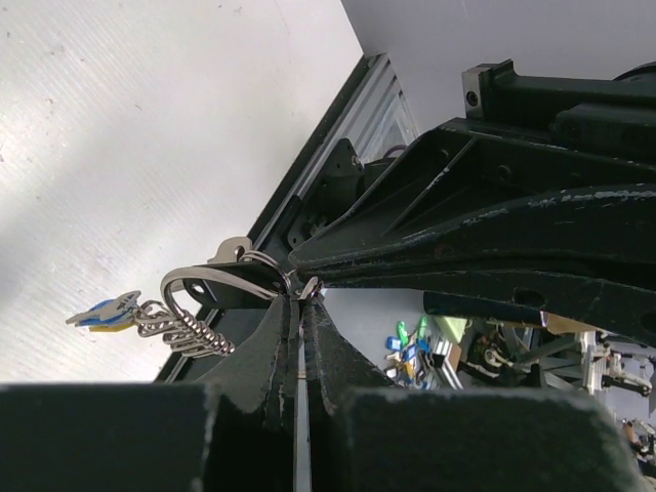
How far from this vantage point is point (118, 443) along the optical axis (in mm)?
30

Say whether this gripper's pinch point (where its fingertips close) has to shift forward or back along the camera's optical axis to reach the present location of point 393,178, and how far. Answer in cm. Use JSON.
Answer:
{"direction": "forward", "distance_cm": 2.9}

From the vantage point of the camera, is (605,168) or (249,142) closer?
(605,168)

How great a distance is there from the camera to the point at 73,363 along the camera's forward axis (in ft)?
1.076

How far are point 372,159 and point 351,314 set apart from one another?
23.9 cm

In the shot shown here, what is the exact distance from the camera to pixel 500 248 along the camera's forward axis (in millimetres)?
141

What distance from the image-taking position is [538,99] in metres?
0.160

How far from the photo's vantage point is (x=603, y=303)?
0.137m

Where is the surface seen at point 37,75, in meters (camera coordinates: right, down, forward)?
(-0.209, -0.123, 0.308)

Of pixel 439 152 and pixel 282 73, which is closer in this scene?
pixel 439 152

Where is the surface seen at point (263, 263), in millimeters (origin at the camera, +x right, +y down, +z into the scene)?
(-24, 7, 164)

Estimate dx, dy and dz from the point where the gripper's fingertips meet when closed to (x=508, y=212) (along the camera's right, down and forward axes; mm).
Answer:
(62, -29, -15)

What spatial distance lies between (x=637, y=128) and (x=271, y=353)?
113 millimetres

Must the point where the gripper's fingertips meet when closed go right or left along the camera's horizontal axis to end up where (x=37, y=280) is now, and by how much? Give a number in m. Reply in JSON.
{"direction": "left", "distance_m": 0.200}

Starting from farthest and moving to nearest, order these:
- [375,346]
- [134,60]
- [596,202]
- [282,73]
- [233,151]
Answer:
[375,346]
[282,73]
[233,151]
[134,60]
[596,202]

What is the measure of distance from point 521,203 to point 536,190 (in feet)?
0.079

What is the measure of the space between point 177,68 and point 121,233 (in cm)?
16.4

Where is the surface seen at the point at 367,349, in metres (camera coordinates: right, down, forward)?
(0.060, 0.159, 0.689)

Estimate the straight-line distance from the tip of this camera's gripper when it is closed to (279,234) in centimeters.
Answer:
37.9

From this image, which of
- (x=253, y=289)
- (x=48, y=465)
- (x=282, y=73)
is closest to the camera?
(x=48, y=465)

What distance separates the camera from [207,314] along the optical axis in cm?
43.7

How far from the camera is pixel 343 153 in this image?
623mm

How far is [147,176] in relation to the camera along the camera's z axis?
1.249 ft

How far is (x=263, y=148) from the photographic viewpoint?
1.640 feet

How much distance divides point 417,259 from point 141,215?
0.297m

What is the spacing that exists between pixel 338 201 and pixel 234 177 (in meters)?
0.147

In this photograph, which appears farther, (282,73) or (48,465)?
(282,73)
